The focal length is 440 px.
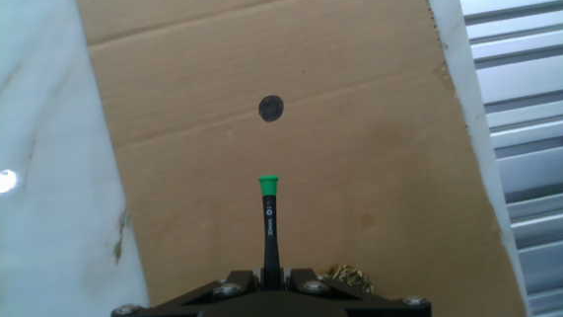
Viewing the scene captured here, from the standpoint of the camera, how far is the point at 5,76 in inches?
14.48

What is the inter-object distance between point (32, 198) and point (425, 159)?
325 millimetres

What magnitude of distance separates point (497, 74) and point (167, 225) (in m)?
0.312

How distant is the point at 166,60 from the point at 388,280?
0.258 m

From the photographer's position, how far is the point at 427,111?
0.380 m

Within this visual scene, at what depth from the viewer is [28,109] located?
36.7 cm

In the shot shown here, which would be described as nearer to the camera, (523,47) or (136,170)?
(136,170)

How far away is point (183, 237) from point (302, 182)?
106mm

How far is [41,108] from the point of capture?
0.368 m

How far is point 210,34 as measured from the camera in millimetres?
373

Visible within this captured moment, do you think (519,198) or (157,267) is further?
(519,198)

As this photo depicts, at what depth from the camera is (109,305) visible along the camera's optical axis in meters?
0.359

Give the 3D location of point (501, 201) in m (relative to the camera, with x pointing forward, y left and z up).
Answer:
(0.385, -0.188, -0.037)

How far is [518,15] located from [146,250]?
1.245 ft

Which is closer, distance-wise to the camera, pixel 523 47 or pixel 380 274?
pixel 380 274

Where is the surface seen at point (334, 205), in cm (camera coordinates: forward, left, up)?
(36.8, -4.4, -3.9)

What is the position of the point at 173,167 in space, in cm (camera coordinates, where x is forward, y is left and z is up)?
(36.5, 8.9, -0.7)

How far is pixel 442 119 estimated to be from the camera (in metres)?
0.380

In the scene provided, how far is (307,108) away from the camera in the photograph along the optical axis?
14.70 inches

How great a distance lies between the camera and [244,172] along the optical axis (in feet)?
1.203

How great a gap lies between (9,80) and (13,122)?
36 millimetres
